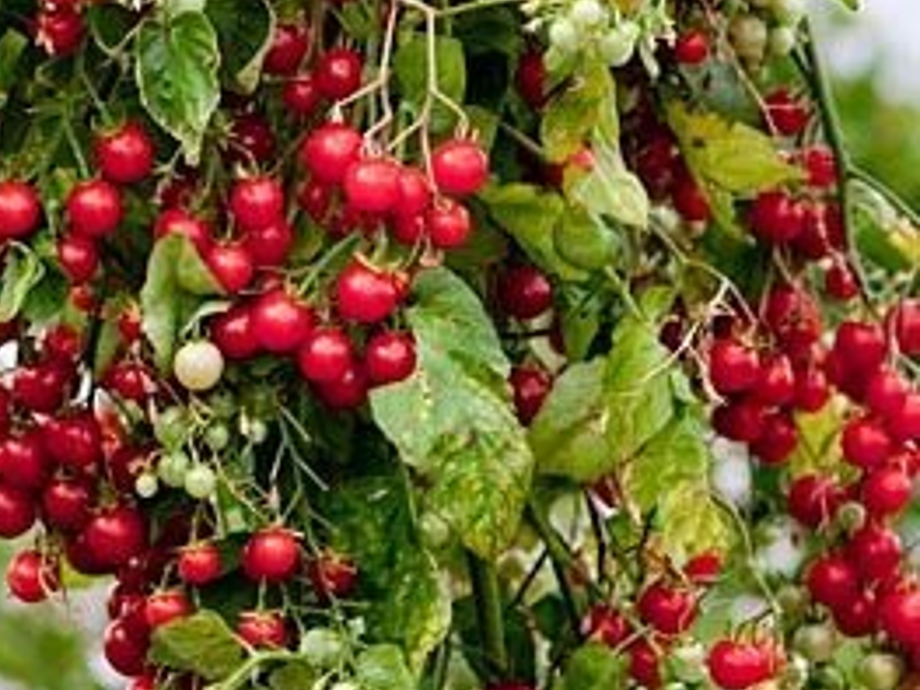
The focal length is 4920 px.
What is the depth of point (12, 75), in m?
1.787
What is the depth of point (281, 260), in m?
1.707
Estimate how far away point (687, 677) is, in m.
1.786
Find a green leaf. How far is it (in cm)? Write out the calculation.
Position in the image: (460, 418)
Edges: (428, 271), (491, 558)
Span in pixels = sqrt((491 - 428)^2 + (558 - 271)^2) = 294 px
Actual span ≈ 10.0 cm
Depth = focal length * actual span / span in pixels = 4920 * 10.0 / 294 = 167.3 cm
